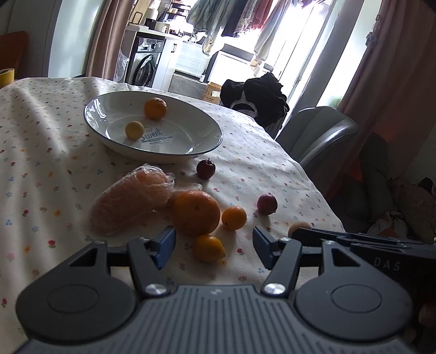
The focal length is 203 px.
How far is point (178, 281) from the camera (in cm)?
14.2
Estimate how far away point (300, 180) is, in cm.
36.0
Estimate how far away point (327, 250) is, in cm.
8.0
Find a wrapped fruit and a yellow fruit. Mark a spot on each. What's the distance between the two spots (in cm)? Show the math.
Wrapped fruit: pixel (130, 200), depth ~ 15.1 cm
Yellow fruit: pixel (208, 248), depth ~ 15.9 cm
Difference across the image ~ 7.3 cm
Depth difference = 15.9 - 15.1 = 0.8 cm
Straight-line distance = sqrt(difference across the image**2 + depth difference**2) = sqrt(7.3**2 + 0.8**2) = 7.3 cm
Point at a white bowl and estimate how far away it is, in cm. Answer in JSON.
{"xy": [201, 152], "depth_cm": 22.9}
